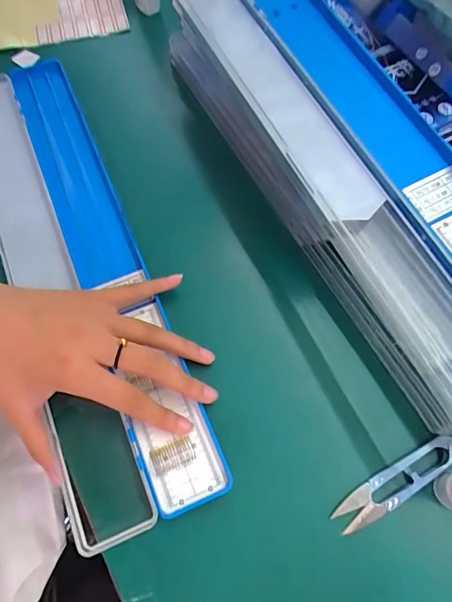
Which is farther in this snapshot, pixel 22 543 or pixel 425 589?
pixel 22 543

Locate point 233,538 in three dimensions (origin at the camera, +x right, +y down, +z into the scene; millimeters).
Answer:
(5, 164, 286)

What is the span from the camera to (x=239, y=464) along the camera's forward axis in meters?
0.308

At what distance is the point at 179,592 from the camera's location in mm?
268

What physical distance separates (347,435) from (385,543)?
71 mm

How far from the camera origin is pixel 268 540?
285 mm

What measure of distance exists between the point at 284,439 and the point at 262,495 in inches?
1.67

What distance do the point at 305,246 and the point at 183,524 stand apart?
0.237 m

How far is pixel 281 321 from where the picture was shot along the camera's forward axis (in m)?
0.339

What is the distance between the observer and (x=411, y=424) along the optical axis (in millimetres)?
313

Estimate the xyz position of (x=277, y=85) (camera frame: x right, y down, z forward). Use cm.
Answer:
(4.3, -18.1, 34.8)

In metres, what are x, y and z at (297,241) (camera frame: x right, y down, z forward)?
(0.062, -0.052, 0.365)

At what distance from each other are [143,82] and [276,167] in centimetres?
23.4

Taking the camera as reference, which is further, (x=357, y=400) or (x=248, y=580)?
(x=357, y=400)

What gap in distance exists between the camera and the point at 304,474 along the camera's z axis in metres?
0.299

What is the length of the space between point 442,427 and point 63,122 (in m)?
0.428

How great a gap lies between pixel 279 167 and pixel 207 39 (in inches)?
5.01

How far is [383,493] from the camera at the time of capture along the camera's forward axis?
0.952ft

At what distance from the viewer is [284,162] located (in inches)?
12.31

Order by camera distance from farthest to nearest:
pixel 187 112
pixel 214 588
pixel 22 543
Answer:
1. pixel 187 112
2. pixel 22 543
3. pixel 214 588

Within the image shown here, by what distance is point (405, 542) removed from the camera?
0.285 m

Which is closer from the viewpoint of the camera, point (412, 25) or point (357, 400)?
point (357, 400)

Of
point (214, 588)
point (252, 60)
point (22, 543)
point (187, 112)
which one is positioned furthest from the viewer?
point (187, 112)
